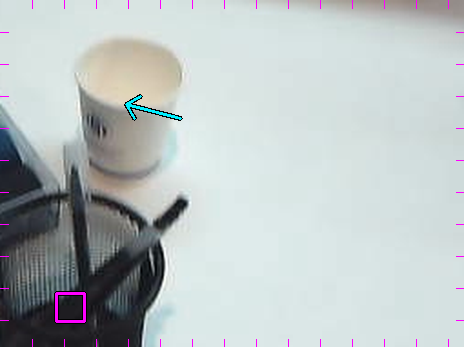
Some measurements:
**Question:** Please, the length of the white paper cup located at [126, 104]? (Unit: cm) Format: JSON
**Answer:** {"value_cm": 9.5}

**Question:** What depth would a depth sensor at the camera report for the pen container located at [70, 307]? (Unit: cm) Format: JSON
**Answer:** {"value_cm": 42.2}

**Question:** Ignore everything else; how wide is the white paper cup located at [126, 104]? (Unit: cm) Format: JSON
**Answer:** {"value_cm": 6.1}

